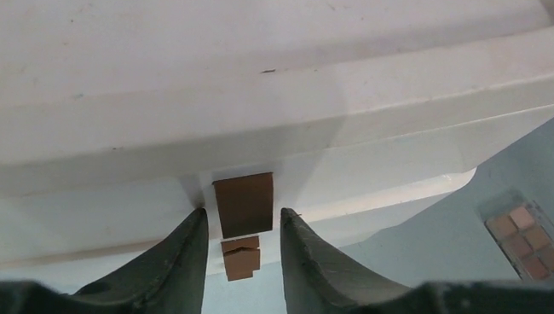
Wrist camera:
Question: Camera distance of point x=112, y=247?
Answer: 17.2 cm.

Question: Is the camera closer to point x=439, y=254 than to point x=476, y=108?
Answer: No.

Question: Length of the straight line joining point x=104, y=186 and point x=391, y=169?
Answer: 12.2 cm.

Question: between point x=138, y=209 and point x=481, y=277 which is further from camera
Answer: Point x=481, y=277.

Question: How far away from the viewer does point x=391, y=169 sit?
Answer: 17.1 cm.

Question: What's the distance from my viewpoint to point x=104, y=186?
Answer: 11.4 cm.

